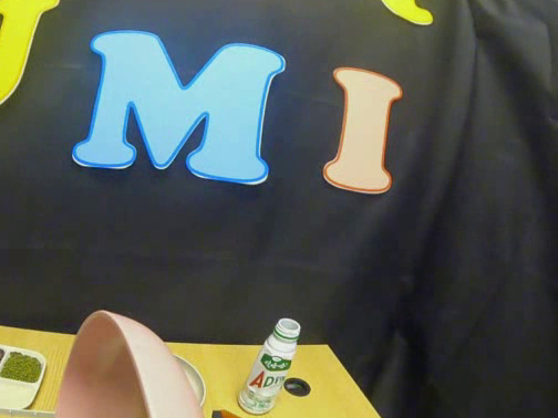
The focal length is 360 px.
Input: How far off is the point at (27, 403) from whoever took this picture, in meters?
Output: Estimated at 0.345 meters.
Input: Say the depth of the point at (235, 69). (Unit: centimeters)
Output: About 61.5 centimeters.
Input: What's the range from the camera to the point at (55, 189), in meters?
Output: I'd estimate 0.544 meters.
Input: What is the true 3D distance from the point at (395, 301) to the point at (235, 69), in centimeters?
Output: Estimated: 71.9 centimeters.
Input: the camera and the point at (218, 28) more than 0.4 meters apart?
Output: Yes.
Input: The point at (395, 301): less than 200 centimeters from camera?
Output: Yes.
